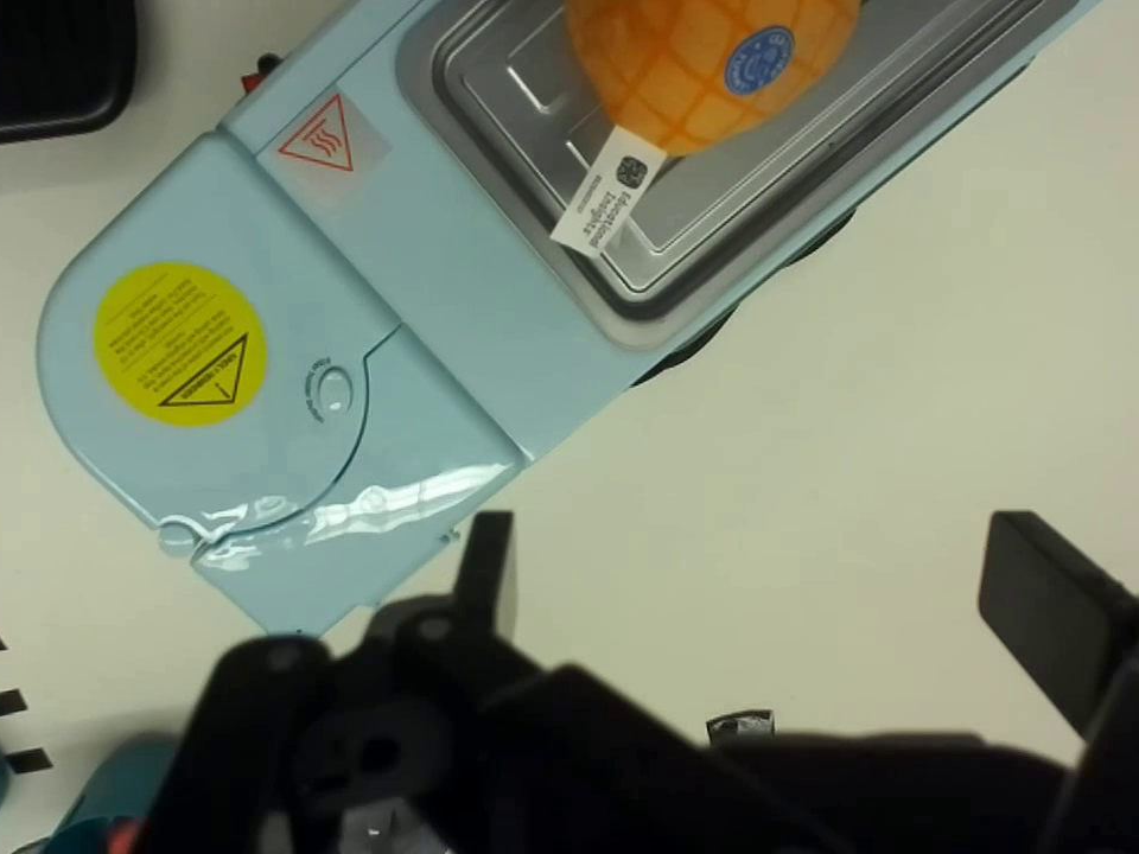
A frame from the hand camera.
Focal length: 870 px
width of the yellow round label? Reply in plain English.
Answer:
Around 6.4 cm across.
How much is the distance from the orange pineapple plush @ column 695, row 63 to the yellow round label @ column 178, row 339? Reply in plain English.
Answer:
Estimated: 21.6 cm.
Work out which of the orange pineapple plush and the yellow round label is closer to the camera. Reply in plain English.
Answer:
The orange pineapple plush is closest.
